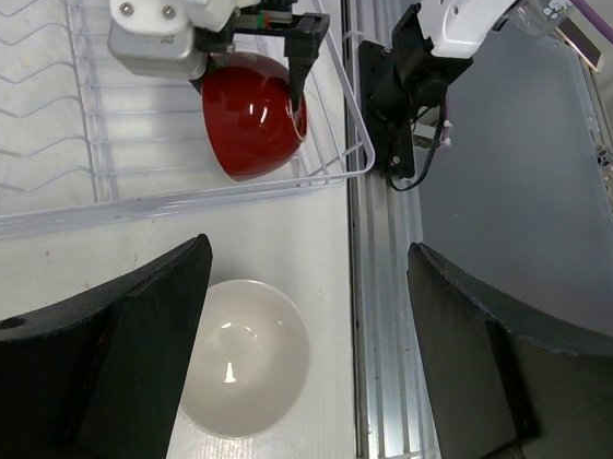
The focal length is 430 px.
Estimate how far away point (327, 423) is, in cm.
40.1
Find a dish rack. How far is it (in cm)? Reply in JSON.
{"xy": [87, 142], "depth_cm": 39.2}
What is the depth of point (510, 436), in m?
0.069
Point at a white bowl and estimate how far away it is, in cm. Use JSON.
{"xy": [250, 360], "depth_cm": 39.1}
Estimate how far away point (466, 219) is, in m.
0.571
